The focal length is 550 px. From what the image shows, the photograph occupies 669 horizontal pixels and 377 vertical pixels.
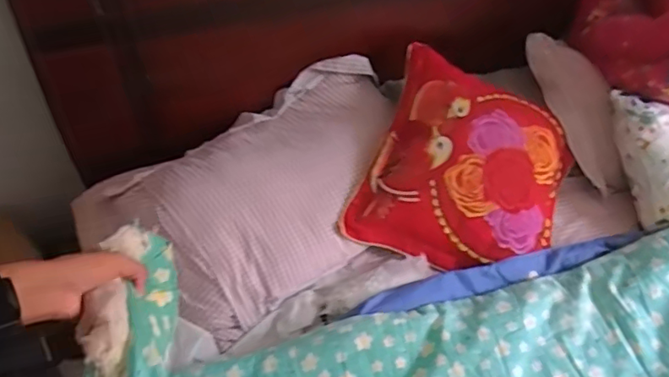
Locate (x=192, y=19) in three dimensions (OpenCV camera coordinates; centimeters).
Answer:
(-29.0, -34.3, 111.6)

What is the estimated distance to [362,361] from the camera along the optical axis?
3.034 feet

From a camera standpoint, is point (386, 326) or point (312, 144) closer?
point (386, 326)

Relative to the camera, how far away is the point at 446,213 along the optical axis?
1.084m

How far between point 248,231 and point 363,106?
15.22 inches

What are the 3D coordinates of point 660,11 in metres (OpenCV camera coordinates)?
(0.721, -0.392, 1.213)

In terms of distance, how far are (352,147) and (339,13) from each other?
1.038ft

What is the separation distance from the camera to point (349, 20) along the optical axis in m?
1.247

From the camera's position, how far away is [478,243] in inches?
42.96

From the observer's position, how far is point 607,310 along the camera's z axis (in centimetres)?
103.0

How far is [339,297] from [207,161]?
1.258 feet

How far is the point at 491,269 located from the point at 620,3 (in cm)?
71.0

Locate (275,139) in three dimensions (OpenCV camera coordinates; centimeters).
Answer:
(-12.4, -10.4, 115.8)

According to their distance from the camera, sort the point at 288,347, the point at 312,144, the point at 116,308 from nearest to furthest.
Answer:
1. the point at 116,308
2. the point at 288,347
3. the point at 312,144

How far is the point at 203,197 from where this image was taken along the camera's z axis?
107.3 cm

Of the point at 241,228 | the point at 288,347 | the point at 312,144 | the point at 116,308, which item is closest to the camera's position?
the point at 116,308

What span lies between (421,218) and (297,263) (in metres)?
0.259

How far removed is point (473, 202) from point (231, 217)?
47.9cm

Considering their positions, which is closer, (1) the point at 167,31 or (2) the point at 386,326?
(2) the point at 386,326

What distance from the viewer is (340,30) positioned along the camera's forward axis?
125.9 cm

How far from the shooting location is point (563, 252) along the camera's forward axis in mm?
1112

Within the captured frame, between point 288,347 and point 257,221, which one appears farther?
point 257,221

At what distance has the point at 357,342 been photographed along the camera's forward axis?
0.936m
